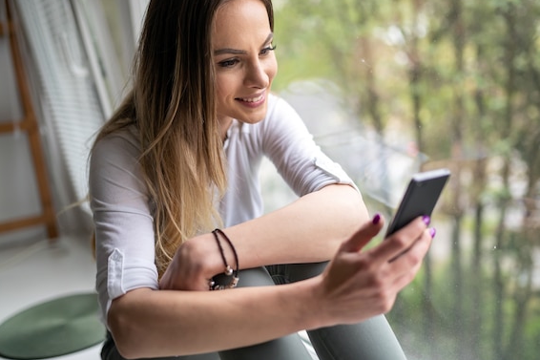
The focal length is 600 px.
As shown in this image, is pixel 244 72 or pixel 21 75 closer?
pixel 244 72

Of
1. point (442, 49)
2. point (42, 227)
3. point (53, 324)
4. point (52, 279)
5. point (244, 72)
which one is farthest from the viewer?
point (42, 227)

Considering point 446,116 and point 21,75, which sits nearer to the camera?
point 446,116

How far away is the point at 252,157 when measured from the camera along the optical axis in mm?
1244

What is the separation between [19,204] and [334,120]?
1.72m

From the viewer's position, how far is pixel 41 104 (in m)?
2.68

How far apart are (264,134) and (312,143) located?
10 cm

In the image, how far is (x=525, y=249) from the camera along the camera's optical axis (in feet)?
3.53

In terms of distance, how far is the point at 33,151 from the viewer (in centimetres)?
258

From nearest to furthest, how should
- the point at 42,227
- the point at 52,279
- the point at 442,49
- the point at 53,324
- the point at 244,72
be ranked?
1. the point at 244,72
2. the point at 442,49
3. the point at 53,324
4. the point at 52,279
5. the point at 42,227

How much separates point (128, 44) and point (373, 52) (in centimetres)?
82

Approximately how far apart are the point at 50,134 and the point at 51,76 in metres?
0.33

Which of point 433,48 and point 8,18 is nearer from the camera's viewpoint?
point 433,48

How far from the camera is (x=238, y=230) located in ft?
3.11

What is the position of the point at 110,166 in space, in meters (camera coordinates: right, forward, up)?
(-0.28, 1.05, 0.02)

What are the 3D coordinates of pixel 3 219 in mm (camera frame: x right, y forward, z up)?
(-1168, 2665, -172)

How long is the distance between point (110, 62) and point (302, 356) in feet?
4.79

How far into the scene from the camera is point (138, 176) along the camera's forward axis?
1.06 metres

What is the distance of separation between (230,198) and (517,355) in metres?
0.63

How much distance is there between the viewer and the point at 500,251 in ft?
3.70

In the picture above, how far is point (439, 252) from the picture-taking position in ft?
4.14

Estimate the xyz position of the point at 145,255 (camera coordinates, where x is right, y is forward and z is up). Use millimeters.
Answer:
(-196, 954, -119)

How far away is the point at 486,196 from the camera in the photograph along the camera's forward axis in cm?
115
